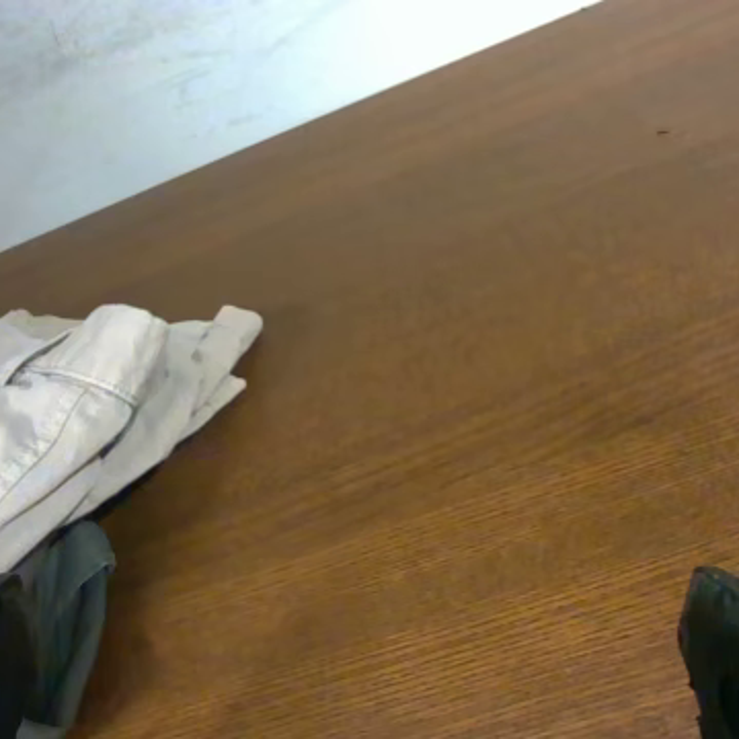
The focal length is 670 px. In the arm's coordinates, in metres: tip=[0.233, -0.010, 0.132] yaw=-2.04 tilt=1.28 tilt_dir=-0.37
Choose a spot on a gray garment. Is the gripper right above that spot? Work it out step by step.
Gray garment: pixel (72, 596)
Going straight down, the gripper lands: below the image
Offset right in the image ≈ -0.160 m
Offset up in the image ≈ 0.084 m
Image right, in the arm's axes = (cos(yaw), sin(yaw)) = (cos(-2.04), sin(-2.04)) = (-0.452, -0.892)
Image up, in the arm's axes = (-sin(yaw), cos(yaw)) = (0.892, -0.452)
Move = offset right × image right + offset up × image up = -0.160 × (-0.452, -0.892) + 0.084 × (0.892, -0.452) = (0.147, 0.105) m
Target = tip + move = (0.233, -0.010) + (0.147, 0.105) = (0.380, 0.095) m
Distance to move = √(0.147² + 0.105²) = 0.181 m
Lined up (within 0.02 m)? 0.181 ≥ 0.02, so no
